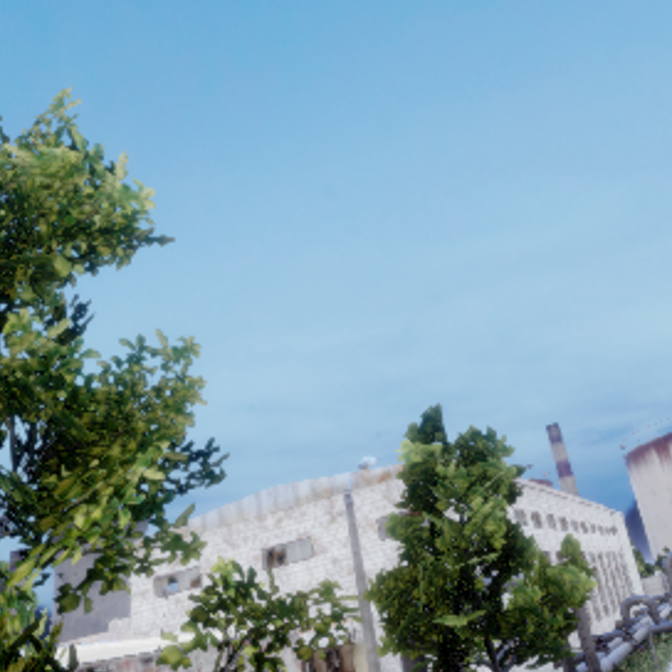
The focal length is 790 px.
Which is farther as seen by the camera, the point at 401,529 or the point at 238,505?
the point at 238,505

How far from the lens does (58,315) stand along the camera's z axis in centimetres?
817

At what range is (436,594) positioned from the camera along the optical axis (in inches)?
701

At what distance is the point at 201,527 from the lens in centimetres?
4324

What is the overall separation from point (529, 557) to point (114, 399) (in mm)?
14676

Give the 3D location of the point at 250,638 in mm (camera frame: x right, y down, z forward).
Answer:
(-620, 2428, 6801)

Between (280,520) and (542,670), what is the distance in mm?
15847

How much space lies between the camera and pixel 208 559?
42932 millimetres

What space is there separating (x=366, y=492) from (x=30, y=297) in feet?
108

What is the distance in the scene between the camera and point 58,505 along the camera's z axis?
22.1ft

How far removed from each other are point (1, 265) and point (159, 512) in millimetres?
2482

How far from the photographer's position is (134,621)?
44049 mm

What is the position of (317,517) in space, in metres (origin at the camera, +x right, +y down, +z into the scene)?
(-0.56, 8.90, 40.69)

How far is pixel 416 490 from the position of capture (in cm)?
1925

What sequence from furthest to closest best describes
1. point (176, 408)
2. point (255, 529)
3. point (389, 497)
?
point (255, 529)
point (389, 497)
point (176, 408)

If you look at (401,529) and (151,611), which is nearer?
(401,529)

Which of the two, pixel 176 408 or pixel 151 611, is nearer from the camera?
pixel 176 408

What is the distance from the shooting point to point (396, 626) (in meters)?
17.8

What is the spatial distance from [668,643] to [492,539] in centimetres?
3354

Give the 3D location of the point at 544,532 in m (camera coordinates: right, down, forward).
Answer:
(14.15, 12.93, 52.12)

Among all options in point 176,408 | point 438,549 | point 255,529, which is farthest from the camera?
point 255,529

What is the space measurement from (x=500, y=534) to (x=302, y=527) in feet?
79.3

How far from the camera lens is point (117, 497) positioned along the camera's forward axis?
669cm
